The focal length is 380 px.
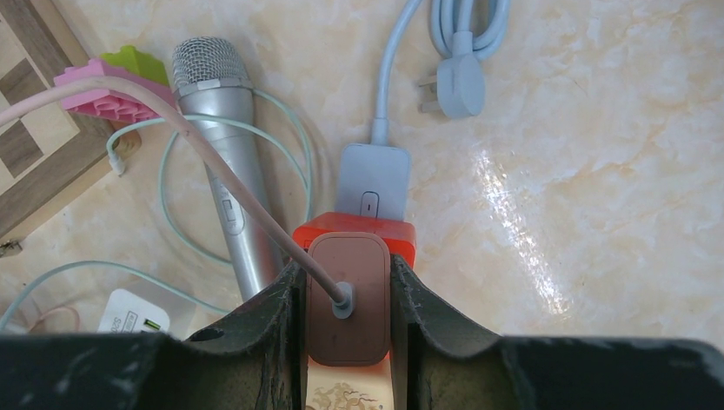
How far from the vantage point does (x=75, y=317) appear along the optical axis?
0.299 metres

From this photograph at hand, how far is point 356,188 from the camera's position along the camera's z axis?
23.8 centimetres

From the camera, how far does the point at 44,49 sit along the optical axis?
10.07 inches

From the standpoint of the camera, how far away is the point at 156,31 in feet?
0.894

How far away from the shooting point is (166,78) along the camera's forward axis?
0.897ft

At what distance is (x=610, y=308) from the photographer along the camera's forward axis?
0.816 feet

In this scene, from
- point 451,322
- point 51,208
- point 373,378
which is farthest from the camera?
point 51,208

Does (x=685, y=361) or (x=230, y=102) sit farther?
(x=230, y=102)

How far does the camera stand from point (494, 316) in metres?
0.259

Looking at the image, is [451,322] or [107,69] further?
[107,69]

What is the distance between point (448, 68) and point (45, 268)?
1.124 ft

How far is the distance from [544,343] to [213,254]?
27.9cm

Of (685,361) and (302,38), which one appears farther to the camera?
(302,38)

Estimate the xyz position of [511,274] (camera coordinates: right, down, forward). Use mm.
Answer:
(102, 48, 255)

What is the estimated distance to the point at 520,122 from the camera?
24.7 centimetres

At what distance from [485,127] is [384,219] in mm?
93

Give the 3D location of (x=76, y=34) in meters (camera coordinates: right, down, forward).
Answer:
(-0.215, -0.128, 0.280)

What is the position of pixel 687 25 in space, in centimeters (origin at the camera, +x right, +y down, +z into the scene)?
(20.1, -11.1, 23.1)

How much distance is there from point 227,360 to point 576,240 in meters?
0.260

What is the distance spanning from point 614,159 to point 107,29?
1.208ft

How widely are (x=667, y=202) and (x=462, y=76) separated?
0.518ft

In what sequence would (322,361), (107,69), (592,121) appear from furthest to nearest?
(592,121) > (107,69) > (322,361)

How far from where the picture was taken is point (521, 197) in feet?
0.822
